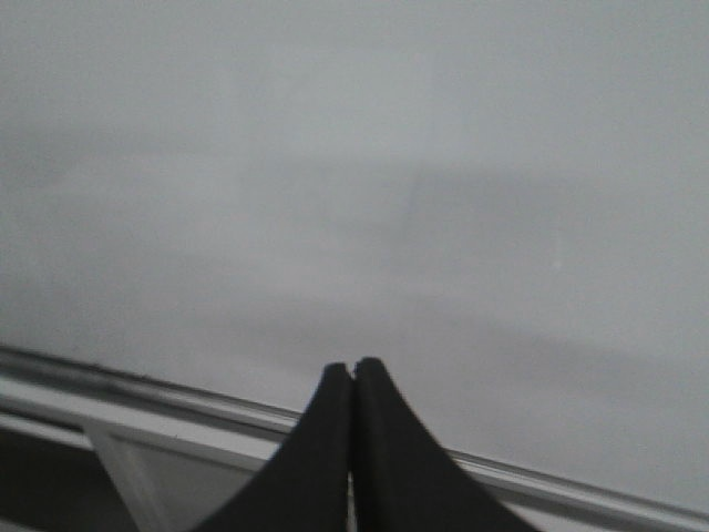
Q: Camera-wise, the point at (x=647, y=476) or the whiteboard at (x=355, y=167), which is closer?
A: the whiteboard at (x=355, y=167)
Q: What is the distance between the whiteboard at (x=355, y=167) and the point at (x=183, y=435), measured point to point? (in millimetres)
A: 230 mm
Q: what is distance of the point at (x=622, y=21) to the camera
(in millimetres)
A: 159 mm
